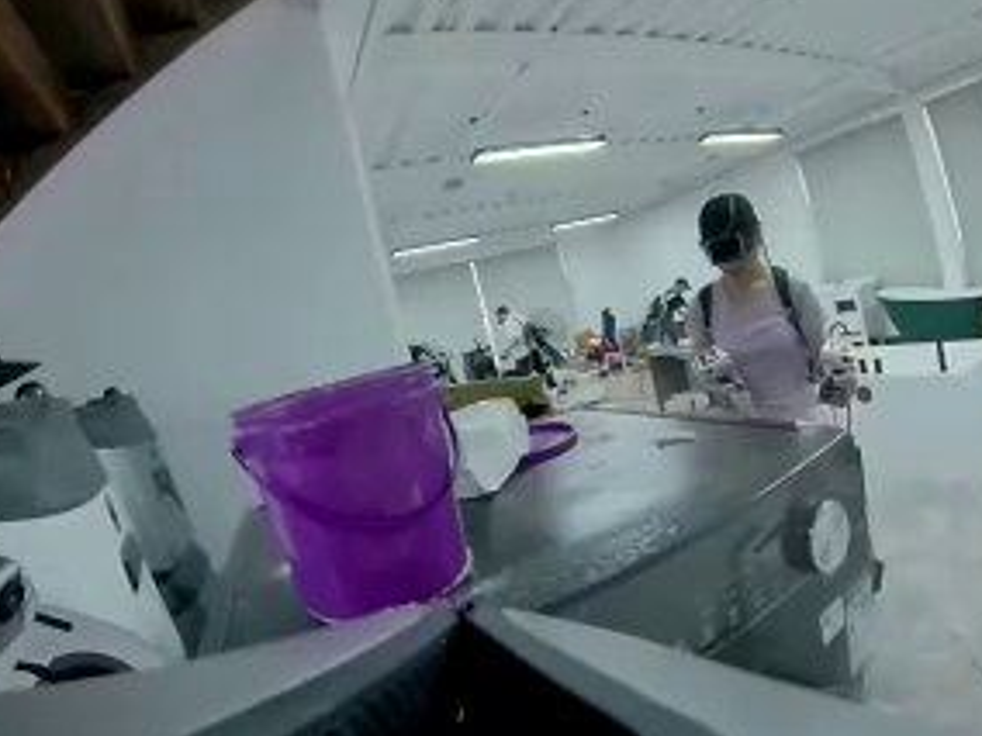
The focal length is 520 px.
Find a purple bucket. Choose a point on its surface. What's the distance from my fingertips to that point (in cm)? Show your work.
Where the fingertips would meet: at (446, 600), depth ~ 10.7 cm
Purple bucket: at (357, 485), depth ~ 33.4 cm
Ahead = object depth - fingertip depth = 33.4 - 10.7 = 22.7 cm
Right of the fingertips ~ -7.3 cm
Down from the fingertips ~ 3.3 cm
Straight-line distance = sqrt(ahead**2 + right**2 + down**2) = sqrt(22.7**2 + (-7.3)**2 + 3.3**2) = 24.1 cm
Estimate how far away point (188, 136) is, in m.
1.530
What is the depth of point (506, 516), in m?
0.491
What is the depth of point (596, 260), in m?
5.251
